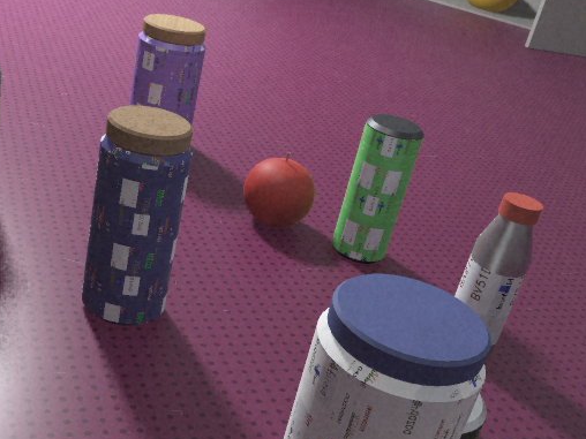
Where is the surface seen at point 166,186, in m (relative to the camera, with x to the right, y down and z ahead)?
(-0.086, -0.023, 0.552)

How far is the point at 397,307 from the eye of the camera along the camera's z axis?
1.360 ft

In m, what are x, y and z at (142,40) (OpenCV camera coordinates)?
(-0.161, -0.190, 0.872)

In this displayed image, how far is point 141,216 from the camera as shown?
555 millimetres

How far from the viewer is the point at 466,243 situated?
88.2 centimetres

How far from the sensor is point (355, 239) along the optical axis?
77.0cm

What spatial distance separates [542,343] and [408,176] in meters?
0.188

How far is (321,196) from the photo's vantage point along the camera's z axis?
0.908 metres

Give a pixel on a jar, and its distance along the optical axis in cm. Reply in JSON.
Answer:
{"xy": [375, 422], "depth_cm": 38.8}

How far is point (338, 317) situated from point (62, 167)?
0.508m

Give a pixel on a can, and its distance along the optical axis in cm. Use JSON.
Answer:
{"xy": [376, 188], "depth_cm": 74.6}

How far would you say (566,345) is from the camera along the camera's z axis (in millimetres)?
732

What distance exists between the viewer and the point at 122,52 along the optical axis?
123.6 centimetres

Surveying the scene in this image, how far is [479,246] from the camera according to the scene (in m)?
0.646
